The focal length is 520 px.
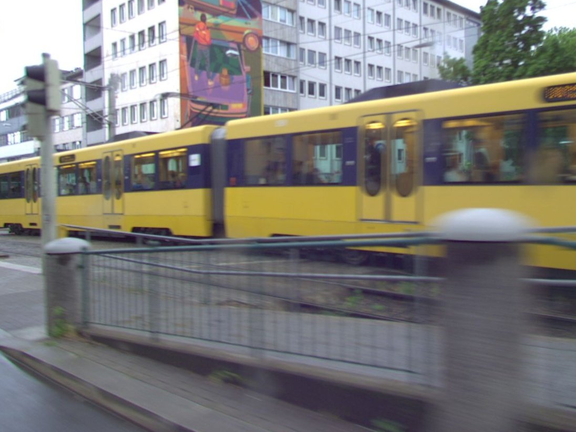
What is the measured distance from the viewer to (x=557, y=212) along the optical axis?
789 centimetres

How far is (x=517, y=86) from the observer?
826 cm

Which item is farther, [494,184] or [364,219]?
[364,219]

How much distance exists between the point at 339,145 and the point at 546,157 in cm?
664

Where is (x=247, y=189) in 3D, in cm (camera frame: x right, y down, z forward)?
(-99, -62, 1303)

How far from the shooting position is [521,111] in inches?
325

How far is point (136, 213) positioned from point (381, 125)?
959cm

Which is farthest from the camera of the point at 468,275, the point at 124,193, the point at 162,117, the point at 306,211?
the point at 162,117

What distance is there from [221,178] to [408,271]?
5.70m

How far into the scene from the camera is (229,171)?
551 inches

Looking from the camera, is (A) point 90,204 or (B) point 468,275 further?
(A) point 90,204

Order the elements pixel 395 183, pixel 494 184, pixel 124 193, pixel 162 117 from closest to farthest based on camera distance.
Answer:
pixel 494 184 → pixel 395 183 → pixel 124 193 → pixel 162 117

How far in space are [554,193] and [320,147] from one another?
752 centimetres

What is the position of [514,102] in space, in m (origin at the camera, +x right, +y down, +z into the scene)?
(3.70, -1.81, 8.31)

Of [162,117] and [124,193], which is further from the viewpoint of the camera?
[162,117]

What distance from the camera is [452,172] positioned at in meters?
9.14

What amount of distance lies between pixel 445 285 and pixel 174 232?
8.41 m

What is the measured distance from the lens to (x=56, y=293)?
31.6 feet

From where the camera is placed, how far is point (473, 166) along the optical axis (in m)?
9.07

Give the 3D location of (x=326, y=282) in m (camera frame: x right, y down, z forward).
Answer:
(0.75, 1.23, 10.05)

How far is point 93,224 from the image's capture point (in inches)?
749

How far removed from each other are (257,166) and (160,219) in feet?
13.8

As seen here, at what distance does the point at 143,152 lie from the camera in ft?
54.4
